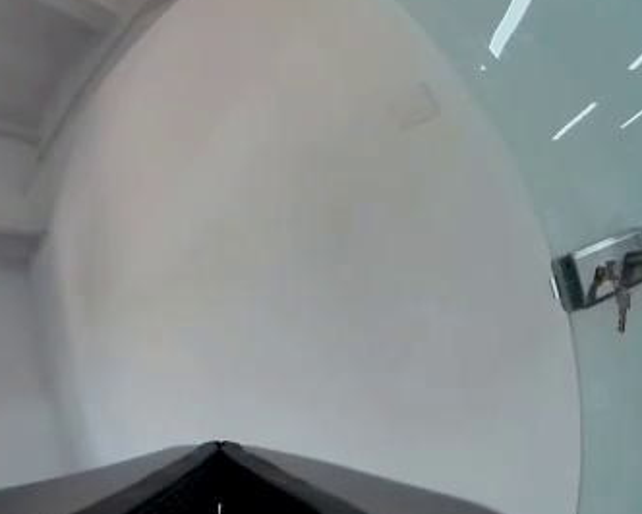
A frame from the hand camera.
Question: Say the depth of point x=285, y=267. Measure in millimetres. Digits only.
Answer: 738

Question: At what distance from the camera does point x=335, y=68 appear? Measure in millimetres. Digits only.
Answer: 741

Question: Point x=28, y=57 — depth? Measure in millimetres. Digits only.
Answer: 1199

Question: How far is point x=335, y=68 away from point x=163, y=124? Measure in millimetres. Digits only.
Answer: 628

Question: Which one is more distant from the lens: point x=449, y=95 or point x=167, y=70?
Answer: point x=167, y=70

